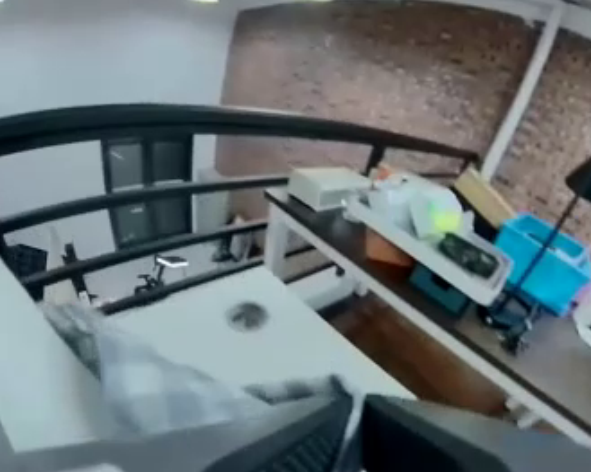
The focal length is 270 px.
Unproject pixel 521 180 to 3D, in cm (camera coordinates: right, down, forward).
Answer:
(194.6, -55.3, 184.8)

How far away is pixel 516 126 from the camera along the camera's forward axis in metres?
1.740

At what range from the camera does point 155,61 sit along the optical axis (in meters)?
4.746

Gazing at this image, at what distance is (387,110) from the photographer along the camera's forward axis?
9.457ft

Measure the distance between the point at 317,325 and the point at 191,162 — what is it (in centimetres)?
684.5

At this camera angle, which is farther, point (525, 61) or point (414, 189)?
point (525, 61)

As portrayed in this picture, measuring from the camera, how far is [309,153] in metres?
4.022

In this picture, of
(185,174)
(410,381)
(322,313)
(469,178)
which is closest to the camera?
(469,178)

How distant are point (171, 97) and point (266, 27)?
2314 mm

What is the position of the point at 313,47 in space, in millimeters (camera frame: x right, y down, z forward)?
(144, -2778, 3654)

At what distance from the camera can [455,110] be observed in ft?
7.399

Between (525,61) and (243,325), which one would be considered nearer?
(243,325)

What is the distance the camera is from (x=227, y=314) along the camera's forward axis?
403mm

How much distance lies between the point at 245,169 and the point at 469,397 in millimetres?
5400

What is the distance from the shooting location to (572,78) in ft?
4.406

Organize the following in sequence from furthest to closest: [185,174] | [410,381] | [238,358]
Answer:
[185,174] > [410,381] > [238,358]

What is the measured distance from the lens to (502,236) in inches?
25.16

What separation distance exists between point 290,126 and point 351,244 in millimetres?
458

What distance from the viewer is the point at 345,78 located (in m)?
3.279

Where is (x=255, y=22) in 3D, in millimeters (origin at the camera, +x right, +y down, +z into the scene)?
(-950, -4123, 4722)

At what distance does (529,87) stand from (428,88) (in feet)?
3.421

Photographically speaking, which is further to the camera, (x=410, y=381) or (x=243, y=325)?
(x=410, y=381)

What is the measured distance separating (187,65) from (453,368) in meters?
6.544
